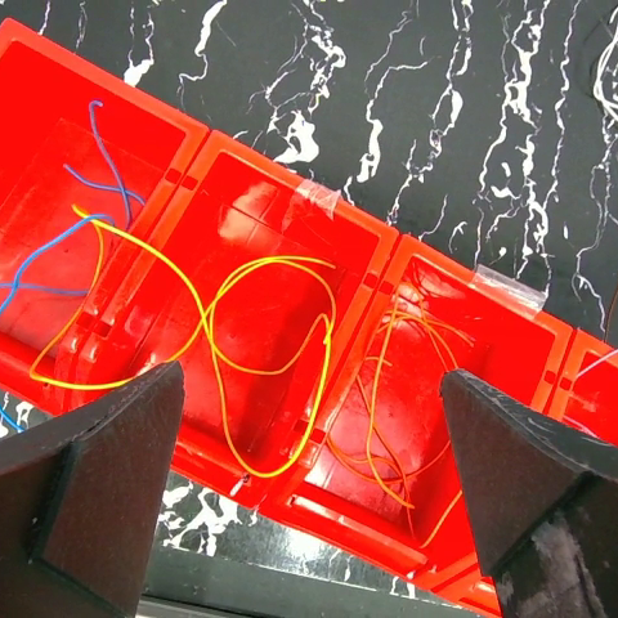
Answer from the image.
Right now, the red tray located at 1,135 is 0.261 m from the gripper tips.
